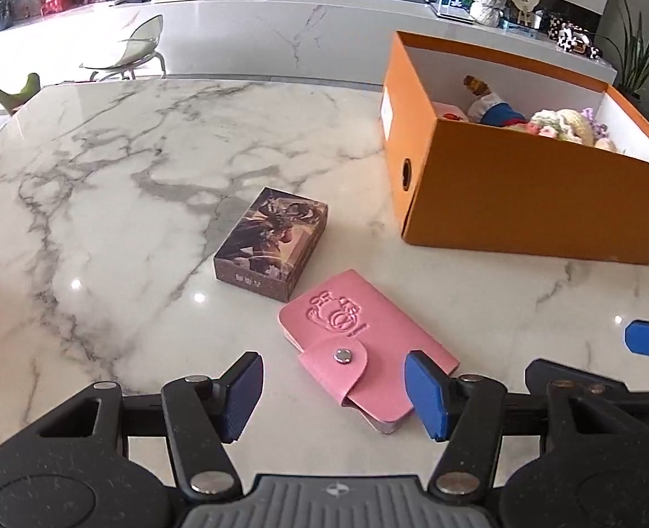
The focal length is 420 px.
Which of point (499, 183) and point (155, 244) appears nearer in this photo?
point (499, 183)

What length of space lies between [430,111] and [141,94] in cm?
41.6

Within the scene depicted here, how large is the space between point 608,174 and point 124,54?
133.3cm

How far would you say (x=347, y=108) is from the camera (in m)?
0.493

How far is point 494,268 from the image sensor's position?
330 millimetres

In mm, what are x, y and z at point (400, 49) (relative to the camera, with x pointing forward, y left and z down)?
(367, -73, -210)

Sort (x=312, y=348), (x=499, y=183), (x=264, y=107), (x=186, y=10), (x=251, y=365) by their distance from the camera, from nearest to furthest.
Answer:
1. (x=251, y=365)
2. (x=312, y=348)
3. (x=499, y=183)
4. (x=264, y=107)
5. (x=186, y=10)

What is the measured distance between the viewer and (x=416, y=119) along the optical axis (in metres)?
0.302

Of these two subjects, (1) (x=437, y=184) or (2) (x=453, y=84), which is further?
(2) (x=453, y=84)

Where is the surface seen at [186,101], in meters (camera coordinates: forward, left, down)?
(0.486, 0.178, -0.207)

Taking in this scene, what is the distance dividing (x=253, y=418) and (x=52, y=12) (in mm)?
1975

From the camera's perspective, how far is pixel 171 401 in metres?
0.089

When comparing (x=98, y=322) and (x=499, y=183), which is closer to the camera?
(x=98, y=322)

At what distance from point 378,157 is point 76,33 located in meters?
1.563

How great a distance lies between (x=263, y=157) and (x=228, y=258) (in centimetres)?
16.0

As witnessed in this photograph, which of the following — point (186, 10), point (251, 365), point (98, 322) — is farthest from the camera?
point (186, 10)

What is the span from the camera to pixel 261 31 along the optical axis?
1334mm

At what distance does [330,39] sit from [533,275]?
132.1 centimetres

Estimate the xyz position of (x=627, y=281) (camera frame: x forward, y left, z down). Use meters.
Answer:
(0.334, -0.299, 0.018)

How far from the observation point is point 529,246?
0.337m

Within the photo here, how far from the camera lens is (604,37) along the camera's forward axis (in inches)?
54.62

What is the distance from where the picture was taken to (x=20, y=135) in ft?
1.406

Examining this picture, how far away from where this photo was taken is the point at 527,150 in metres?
0.265
